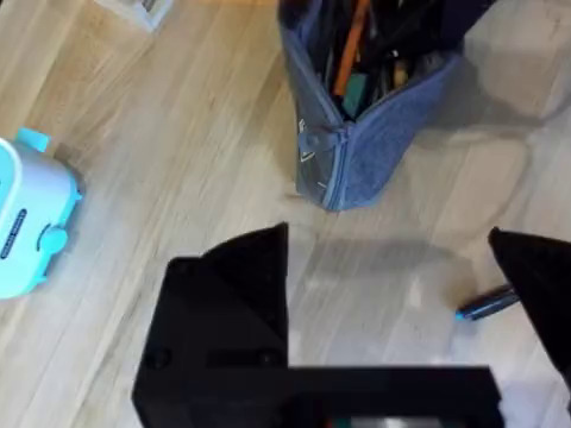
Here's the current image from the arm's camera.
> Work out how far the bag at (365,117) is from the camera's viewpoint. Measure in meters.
0.301 meters
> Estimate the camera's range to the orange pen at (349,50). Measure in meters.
0.373 meters
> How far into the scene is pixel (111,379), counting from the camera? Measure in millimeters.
399 millimeters
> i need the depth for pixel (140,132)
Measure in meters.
0.429 meters
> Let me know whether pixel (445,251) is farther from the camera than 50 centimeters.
no
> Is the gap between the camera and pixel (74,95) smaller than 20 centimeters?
no
